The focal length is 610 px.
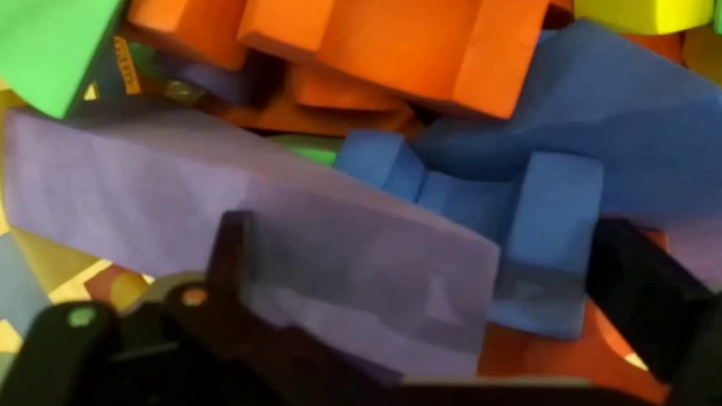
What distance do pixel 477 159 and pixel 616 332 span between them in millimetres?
57

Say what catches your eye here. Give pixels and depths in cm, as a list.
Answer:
- long purple block (124, 182): 16.0 cm
- notched blue block (554, 202): 16.3 cm
- larger blue block (642, 126): 15.6 cm
- orange notched block (399, 28): 15.5 cm

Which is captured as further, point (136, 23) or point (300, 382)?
point (136, 23)

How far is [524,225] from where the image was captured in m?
0.161

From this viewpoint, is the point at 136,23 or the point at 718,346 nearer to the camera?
the point at 718,346

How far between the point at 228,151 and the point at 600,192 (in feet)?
0.320

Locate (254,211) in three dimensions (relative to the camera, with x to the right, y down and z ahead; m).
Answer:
(-0.027, 0.002, 0.154)

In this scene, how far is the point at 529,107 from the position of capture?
0.554ft

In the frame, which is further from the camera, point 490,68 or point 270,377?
point 490,68

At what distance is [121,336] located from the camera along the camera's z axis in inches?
4.23

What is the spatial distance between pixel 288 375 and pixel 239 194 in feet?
0.245

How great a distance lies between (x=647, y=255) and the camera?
0.142m

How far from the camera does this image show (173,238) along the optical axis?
162 mm

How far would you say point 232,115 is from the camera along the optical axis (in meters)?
0.189

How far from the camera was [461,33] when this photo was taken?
0.520 ft

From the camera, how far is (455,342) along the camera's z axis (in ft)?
0.506

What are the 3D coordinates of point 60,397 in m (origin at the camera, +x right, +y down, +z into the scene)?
(-0.042, 0.027, 0.085)

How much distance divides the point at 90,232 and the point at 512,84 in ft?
0.400
